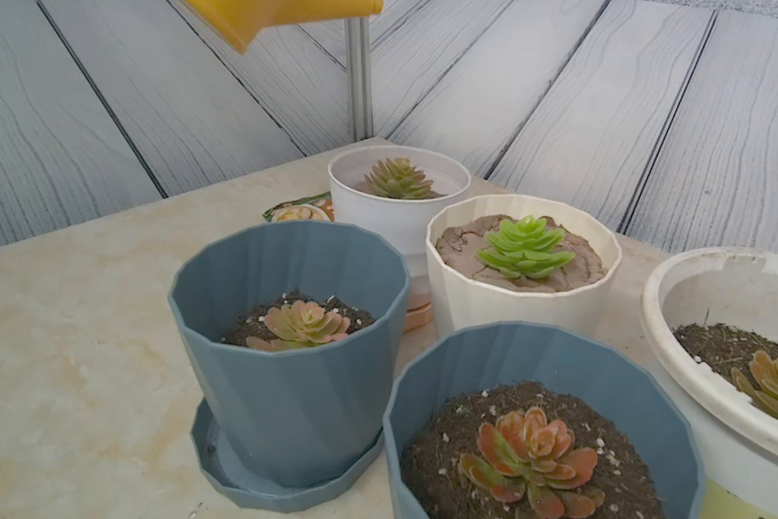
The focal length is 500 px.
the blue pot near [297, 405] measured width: 116 mm
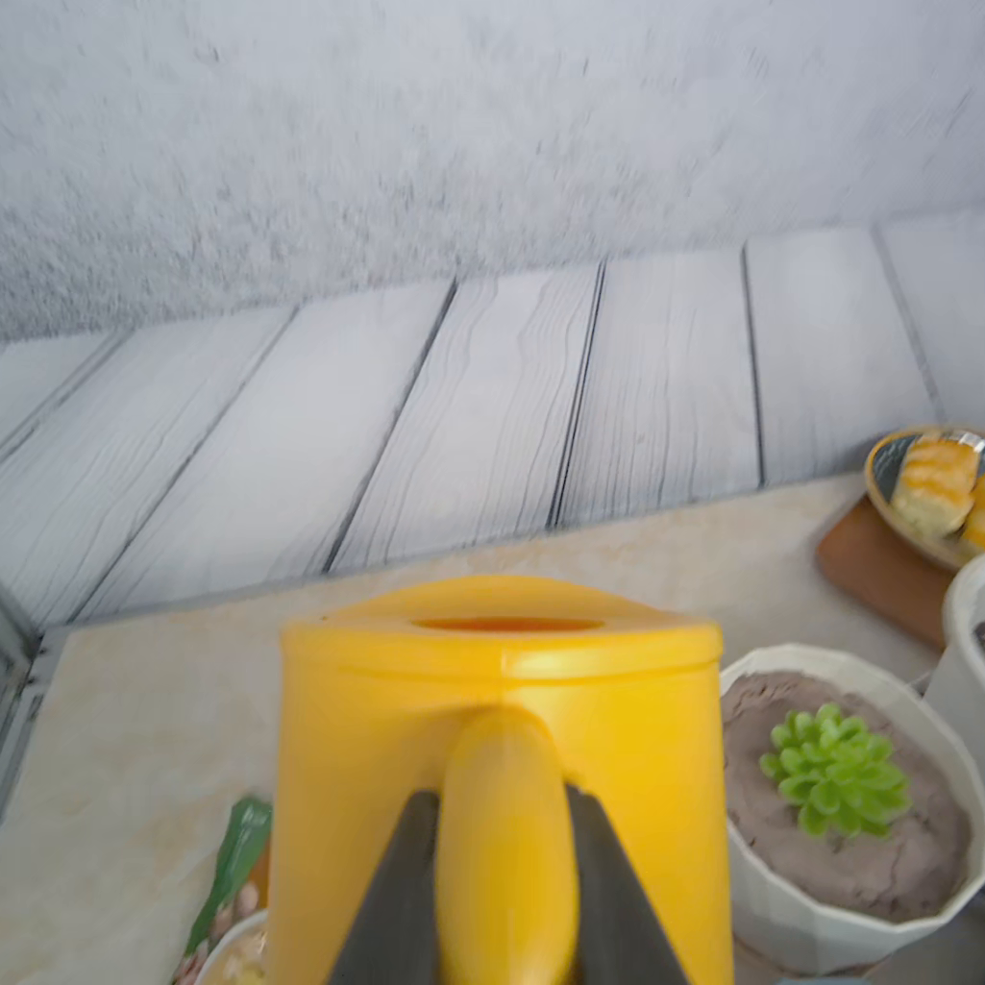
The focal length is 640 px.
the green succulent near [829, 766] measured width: 62 mm
